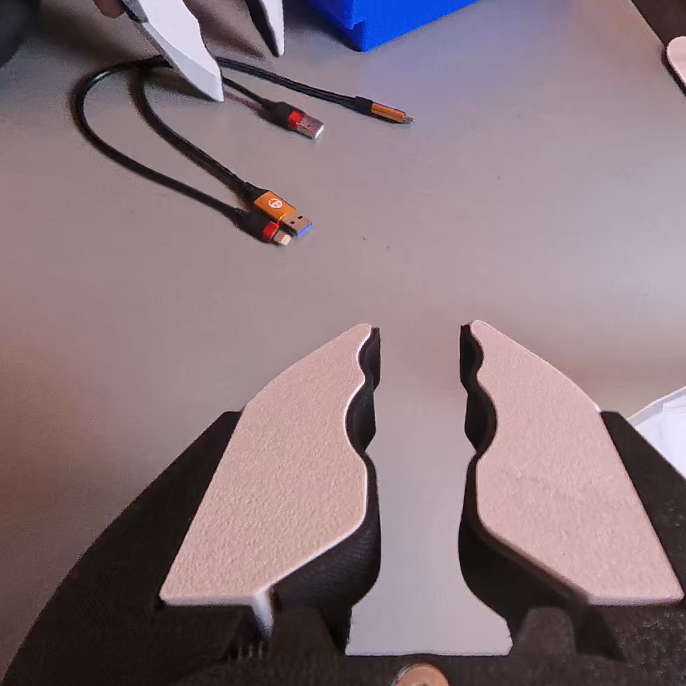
[INFO] camera-to-spot at pixel (444, 582) distance: 19.8 cm.
[INFO] camera depth of the spot at pixel (501, 265): 26.7 cm.
[INFO] less depth (the spot at pixel (93, 366) vs the spot at pixel (330, 142)): The spot at pixel (93, 366).
[INFO] direct distance the spot at pixel (501, 265)–the spot at pixel (244, 64): 20.3 cm.
[INFO] lens-to-spot at pixel (505, 80) distance: 33.2 cm.
[INFO] the spot at pixel (244, 64) depth (from camera): 31.9 cm.
[INFO] the spot at pixel (447, 478) depth (from camera): 21.7 cm.
